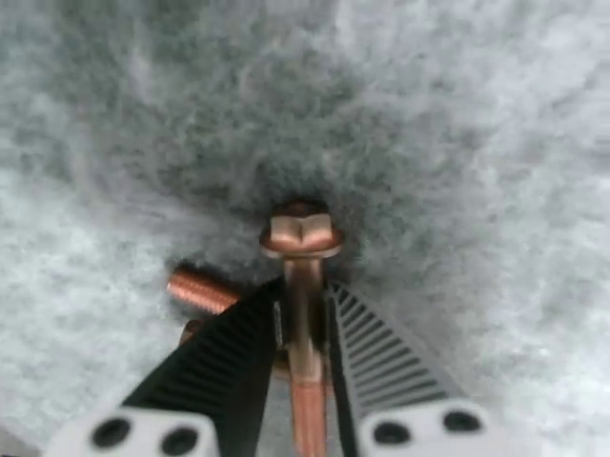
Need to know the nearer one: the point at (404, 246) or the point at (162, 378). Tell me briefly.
The point at (162, 378).

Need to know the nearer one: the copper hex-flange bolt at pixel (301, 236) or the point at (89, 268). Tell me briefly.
The copper hex-flange bolt at pixel (301, 236).

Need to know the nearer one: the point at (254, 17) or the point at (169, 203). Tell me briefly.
The point at (254, 17).

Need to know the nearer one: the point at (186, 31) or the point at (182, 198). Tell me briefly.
The point at (186, 31).

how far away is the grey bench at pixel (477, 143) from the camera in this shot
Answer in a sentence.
Its depth is about 9.6 cm.

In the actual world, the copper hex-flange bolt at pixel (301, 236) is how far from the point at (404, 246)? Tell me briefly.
Best guess: 3.0 cm.

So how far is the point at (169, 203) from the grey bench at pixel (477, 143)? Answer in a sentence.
I'd say 7.8 cm.

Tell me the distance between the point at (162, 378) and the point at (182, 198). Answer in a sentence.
That's roughly 4.6 cm.

